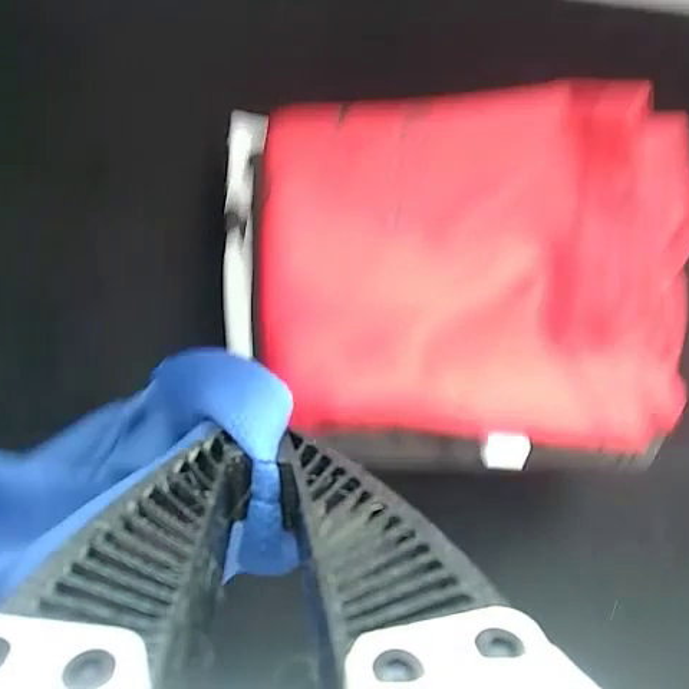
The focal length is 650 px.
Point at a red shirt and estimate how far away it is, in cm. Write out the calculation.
Position in the image: (465, 287)
Opposite edges: (224, 303), (687, 262)
Size in pixels = √((687 − 224)² + (303 − 262)²) = 465 px
Real size ≈ 19.3 cm
Distance from the camera = focal length × real size ÷ size in pixels = 650 × 19.3 ÷ 465 = 27.0 cm
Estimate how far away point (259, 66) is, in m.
0.349
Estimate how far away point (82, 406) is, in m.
0.285
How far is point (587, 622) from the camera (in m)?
0.291
